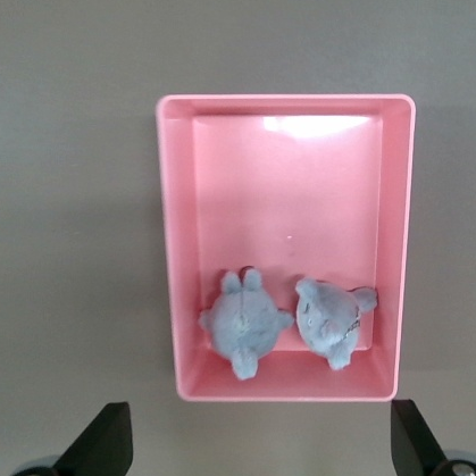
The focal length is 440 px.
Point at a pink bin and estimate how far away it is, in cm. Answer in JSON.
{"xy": [289, 186], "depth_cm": 52.1}
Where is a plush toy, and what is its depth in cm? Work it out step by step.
Pixel: (245, 323)
Edges: (221, 291), (269, 351)
Apparent size = sqrt((269 - 221)**2 + (351 - 291)**2) = 77 px
Physical size ~ 9.0 cm
Depth = focal length * physical size / apparent size = 440 * 9.0 / 77 = 51.4 cm
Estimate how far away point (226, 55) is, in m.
0.48
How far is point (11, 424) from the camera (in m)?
0.60
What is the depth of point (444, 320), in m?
0.56
